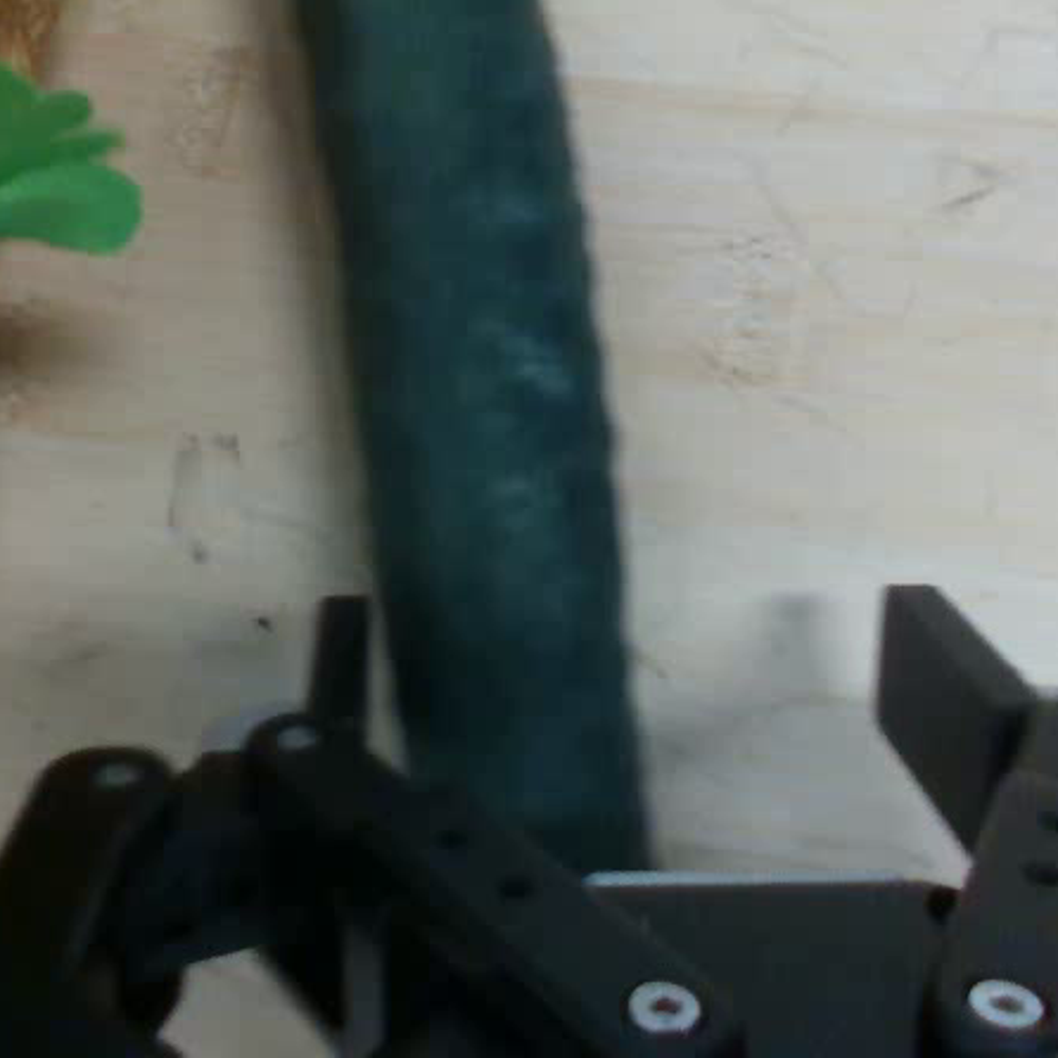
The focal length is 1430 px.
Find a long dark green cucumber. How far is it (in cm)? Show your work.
Location: (435, 91)
Edges: (360, 407), (602, 373)
Span in the image = sqrt((602 - 360)**2 + (407 - 373)**2) = 244 px
True span ~ 3.6 cm
Depth = focal length * true span / span in the image = 1430 * 3.6 / 244 = 21.1 cm
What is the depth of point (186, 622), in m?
0.23
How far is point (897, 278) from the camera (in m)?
0.23
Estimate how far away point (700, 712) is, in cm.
21.8
